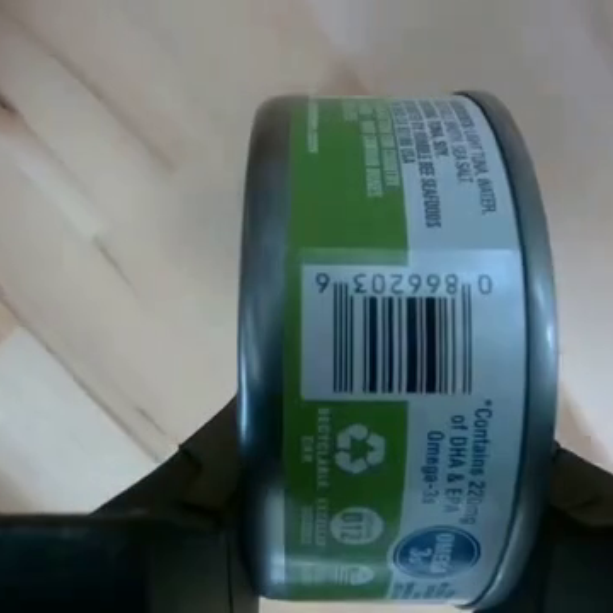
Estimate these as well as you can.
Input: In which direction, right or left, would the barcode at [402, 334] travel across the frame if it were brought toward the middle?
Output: left
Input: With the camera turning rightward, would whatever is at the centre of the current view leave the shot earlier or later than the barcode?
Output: earlier
